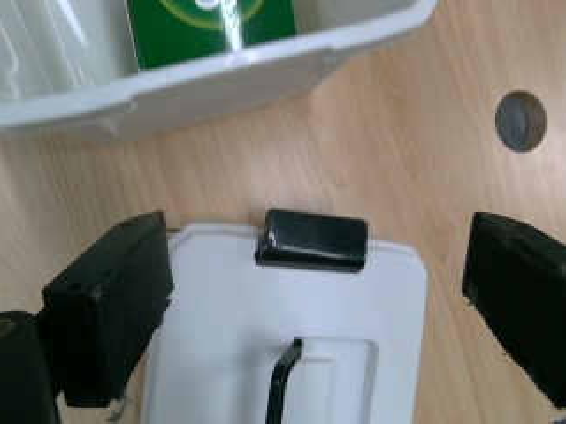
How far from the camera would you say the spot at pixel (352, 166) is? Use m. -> Somewhere near 0.28 metres.
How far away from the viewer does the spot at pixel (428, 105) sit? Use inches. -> It's 11 inches away.
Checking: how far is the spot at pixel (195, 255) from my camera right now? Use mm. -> I'd say 227 millimetres.
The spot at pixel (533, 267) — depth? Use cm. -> Looks like 7 centimetres.
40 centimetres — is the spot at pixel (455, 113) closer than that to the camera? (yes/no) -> yes
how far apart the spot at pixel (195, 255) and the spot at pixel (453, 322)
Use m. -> About 0.21 metres.
